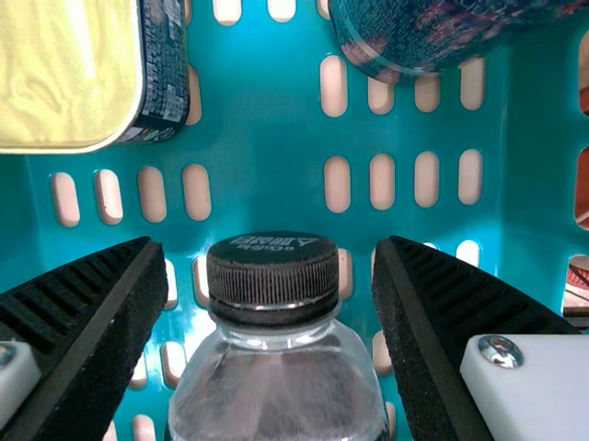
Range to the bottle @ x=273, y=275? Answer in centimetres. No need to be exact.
around 9cm
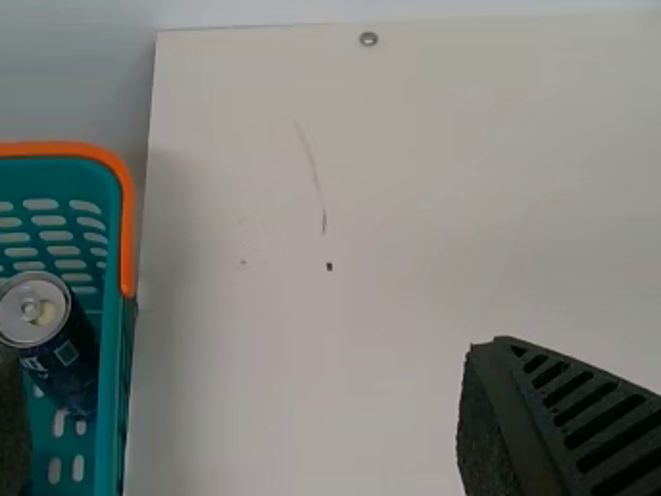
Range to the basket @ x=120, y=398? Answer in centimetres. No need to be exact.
around 41cm
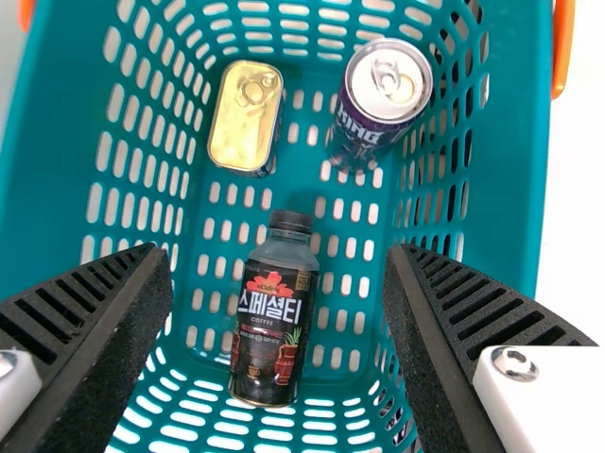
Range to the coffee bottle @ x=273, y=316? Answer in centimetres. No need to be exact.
around 30cm
